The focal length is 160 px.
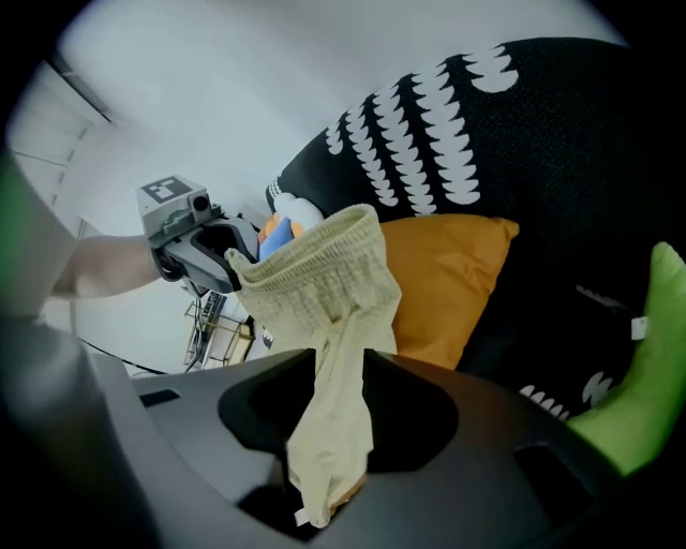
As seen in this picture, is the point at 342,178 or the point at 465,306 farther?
the point at 342,178

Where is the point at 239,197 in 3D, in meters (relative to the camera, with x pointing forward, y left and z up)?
(1.343, 1.020, 0.727)

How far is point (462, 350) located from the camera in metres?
0.15

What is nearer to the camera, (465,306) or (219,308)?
(465,306)

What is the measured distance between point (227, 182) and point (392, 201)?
1593 mm

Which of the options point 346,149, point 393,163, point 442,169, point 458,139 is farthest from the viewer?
point 346,149

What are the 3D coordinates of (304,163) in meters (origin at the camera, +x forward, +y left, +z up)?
(0.382, 0.105, 0.293)

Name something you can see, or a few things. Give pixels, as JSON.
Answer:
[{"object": "shorts", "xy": [334, 355]}]

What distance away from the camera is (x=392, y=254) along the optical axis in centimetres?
22.4

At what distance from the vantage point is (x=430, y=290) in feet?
0.54

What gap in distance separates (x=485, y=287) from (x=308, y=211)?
1.629ft

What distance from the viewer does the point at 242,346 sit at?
5.054ft

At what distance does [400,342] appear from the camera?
15.8 centimetres

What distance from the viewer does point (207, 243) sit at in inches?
6.43

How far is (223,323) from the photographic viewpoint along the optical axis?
160.1 cm

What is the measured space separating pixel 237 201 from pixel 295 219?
1.28 meters

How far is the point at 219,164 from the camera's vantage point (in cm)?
81.6

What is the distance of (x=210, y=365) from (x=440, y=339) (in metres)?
2.59
